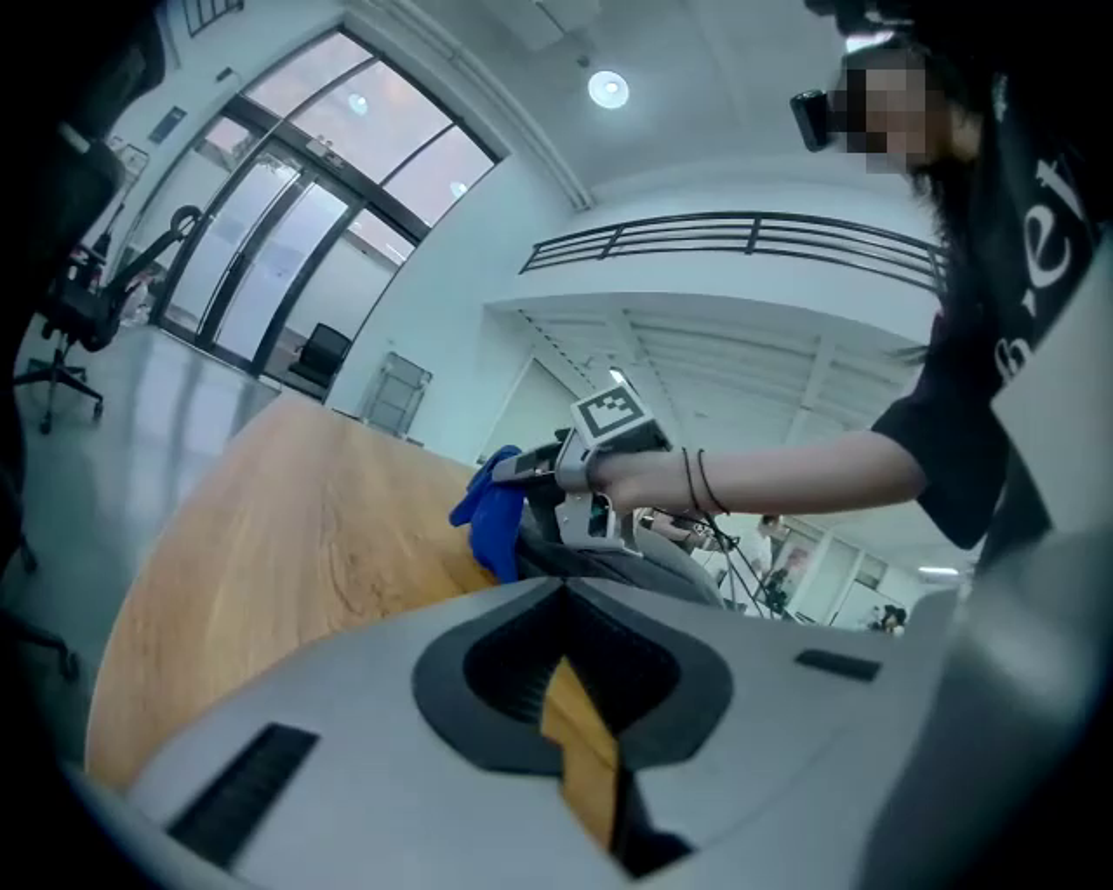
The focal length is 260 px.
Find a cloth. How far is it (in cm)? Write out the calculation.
Location: (491, 510)
Edge pixels: (481, 565), (493, 454)
Size in the image = sqrt((493 - 481)^2 + (565 - 454)^2) = 112 px
Actual size ≈ 14.5 cm
Depth = focal length * actual size / size in the image = 260 * 14.5 / 112 = 33.7 cm
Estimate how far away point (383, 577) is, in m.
0.227
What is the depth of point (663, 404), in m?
4.125
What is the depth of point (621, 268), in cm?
212.9
